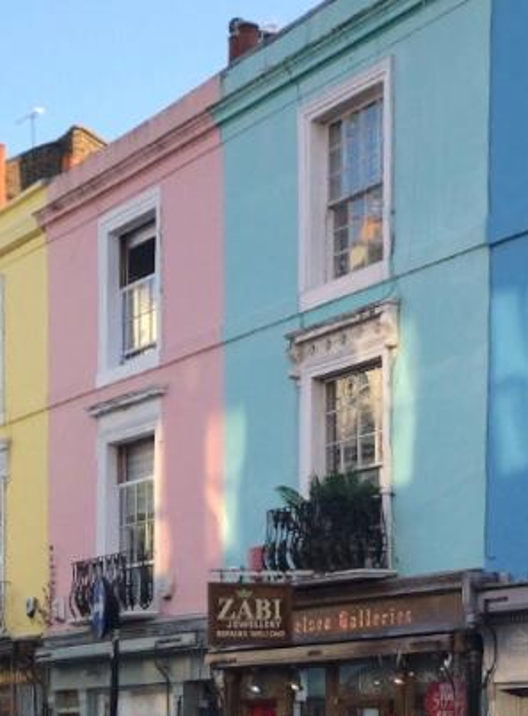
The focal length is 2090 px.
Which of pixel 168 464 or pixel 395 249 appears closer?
pixel 395 249

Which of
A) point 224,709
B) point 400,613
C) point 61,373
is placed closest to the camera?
point 400,613

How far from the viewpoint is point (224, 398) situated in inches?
917

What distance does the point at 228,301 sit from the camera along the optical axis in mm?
23262

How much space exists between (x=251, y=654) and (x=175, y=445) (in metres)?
3.31

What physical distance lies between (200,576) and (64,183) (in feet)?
20.1

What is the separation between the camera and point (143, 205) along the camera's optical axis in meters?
25.4

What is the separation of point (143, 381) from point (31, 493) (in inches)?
152

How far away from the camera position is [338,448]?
69.7 ft

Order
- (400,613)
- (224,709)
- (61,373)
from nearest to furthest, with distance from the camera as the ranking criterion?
(400,613), (224,709), (61,373)

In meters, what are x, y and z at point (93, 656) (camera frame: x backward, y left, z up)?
(-25.69, 2.07, -3.61)

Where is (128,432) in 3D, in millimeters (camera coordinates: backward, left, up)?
(-25481, 1638, -901)

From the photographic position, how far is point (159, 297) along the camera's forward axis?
25.0m

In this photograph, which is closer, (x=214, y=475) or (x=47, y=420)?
(x=214, y=475)

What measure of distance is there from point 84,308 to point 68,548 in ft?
10.2

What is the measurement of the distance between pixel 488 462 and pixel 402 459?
5.01 feet

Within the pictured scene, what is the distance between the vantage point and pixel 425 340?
19555 mm

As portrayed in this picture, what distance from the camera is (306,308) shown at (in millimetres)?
21549

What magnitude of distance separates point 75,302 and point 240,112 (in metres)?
4.88

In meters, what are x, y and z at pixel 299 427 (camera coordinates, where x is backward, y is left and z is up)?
(-21.52, -0.36, -0.71)

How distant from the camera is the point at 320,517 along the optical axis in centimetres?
2041

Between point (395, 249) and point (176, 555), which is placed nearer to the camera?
point (395, 249)

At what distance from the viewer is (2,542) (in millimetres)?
29385
